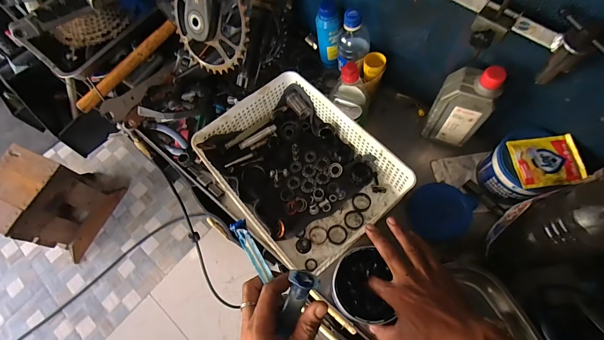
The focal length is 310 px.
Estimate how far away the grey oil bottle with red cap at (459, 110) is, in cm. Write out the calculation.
Opposite edges: (492, 65), (452, 145)
True size ≈ 15.0 cm
Size in pixels = √((492 - 452)² + (145 - 65)²) = 89 px
Distance from the camera = focal length · true size / size in pixels = 310 · 15.0 / 89 = 52.2 cm
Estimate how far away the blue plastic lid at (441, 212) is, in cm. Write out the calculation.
Opposite edges: (406, 207), (475, 207)
True size ≈ 12.3 cm
Size in pixels = 475 - 406 = 69 px
Distance from the camera = focal length · true size / size in pixels = 310 · 12.3 / 69 = 55.3 cm
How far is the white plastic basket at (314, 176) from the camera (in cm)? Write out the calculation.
Opposite edges: (240, 100), (363, 234)
True size ≈ 33.3 cm
Size in pixels = √((363 - 240)² + (234 - 100)²) = 182 px
Distance from the camera = focal length · true size / size in pixels = 310 · 33.3 / 182 = 56.7 cm
